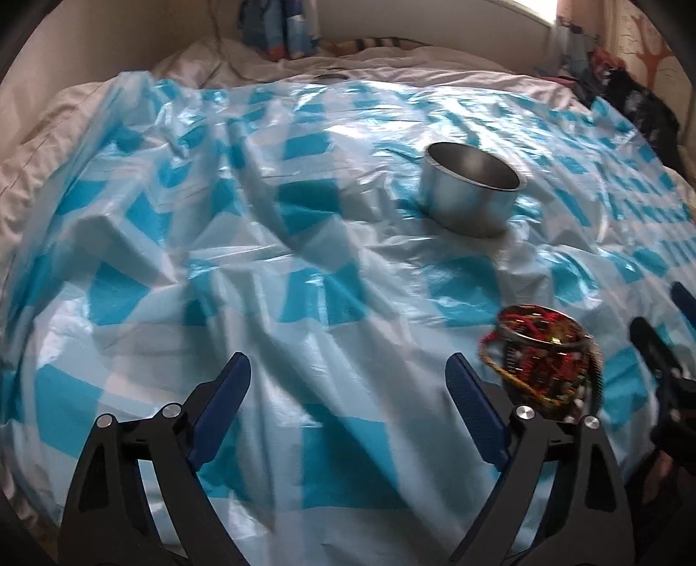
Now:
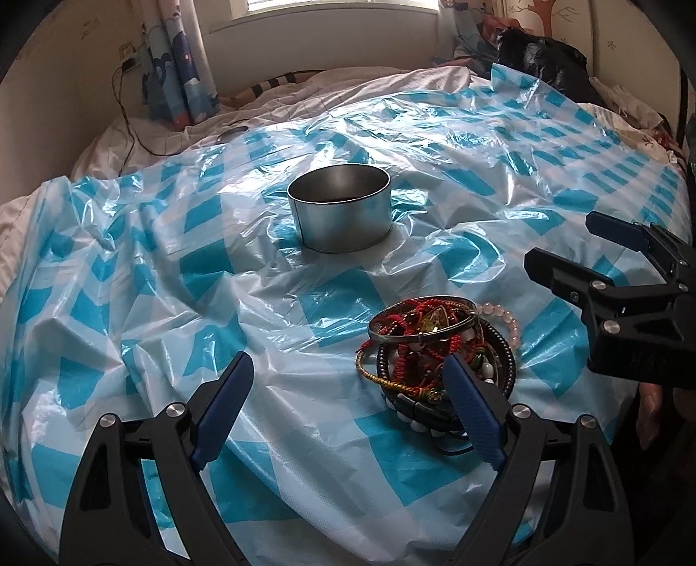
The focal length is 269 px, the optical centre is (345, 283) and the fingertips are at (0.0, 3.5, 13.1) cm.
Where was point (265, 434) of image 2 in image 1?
[386, 414]
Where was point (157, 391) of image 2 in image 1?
[238, 333]
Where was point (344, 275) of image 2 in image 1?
[470, 259]
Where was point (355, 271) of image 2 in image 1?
[481, 259]
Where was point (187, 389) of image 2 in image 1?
[285, 340]
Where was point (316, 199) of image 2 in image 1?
[458, 173]
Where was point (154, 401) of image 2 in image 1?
[233, 343]
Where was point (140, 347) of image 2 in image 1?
[220, 272]
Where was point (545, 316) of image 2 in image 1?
[618, 358]
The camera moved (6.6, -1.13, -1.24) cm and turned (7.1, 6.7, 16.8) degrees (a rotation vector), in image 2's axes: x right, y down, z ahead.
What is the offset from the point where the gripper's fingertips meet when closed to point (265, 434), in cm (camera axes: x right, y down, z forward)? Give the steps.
In image 1: (386, 414)
Lens distortion: too large to triangulate
Depth by eye ≈ 11.7 cm
Right of the camera ≈ -4.1 cm
Down from the camera ≈ 7.7 cm
From the fingertips = (right, down, depth) - fingertips = (-4.1, 7.7, 11.7) - (0.0, 3.5, 13.1) = (-4.1, 4.2, -1.4) cm
Would closing now pinch that exact spot? no
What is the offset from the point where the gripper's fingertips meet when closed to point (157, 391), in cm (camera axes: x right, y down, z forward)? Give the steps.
In image 1: (238, 333)
Lens distortion: too large to triangulate
Depth by eye ≈ 13.4 cm
Right of the camera ≈ -12.4 cm
Down from the camera ≈ 7.1 cm
From the fingertips = (right, down, depth) - fingertips = (-12.4, 7.1, 13.4) - (0.0, 3.5, 13.1) = (-12.4, 3.6, 0.3) cm
Would closing now pinch that exact spot? no
